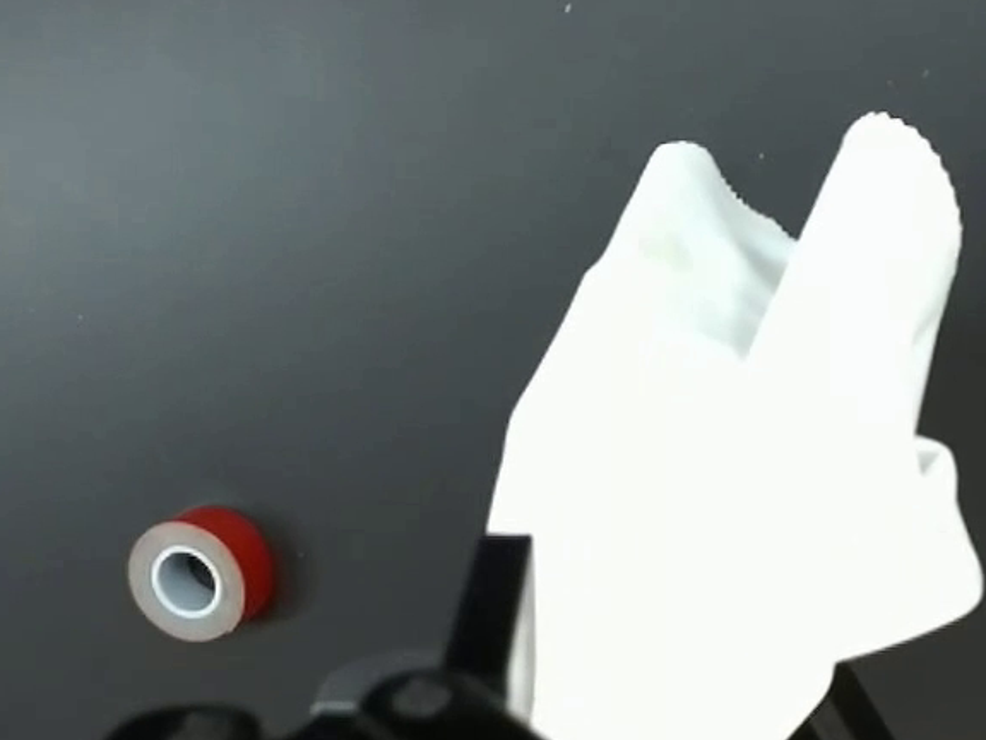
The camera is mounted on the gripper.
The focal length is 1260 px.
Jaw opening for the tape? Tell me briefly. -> roughly 2.3 inches
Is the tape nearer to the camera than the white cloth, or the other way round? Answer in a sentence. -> The nearer one is the white cloth.
